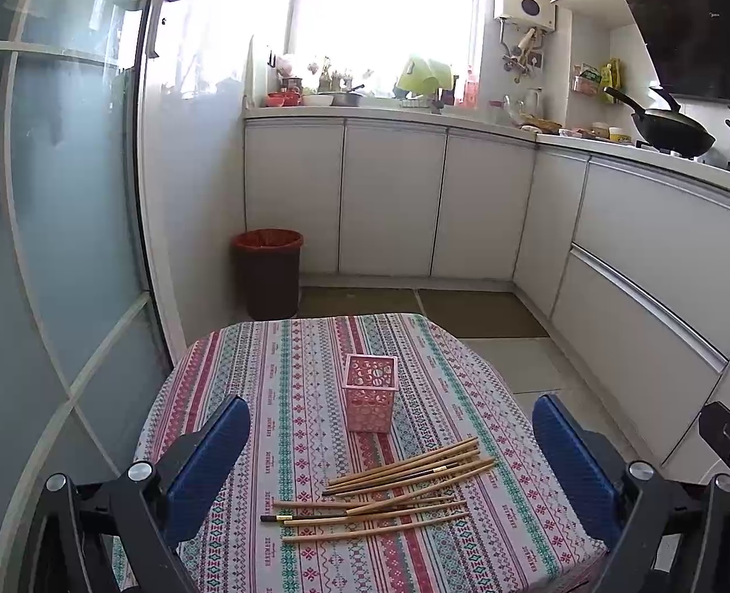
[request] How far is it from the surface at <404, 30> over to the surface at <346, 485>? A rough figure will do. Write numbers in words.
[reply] two hundred ten centimetres
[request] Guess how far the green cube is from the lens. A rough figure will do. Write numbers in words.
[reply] green cube not visible
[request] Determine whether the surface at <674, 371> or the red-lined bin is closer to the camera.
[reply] the surface at <674, 371>
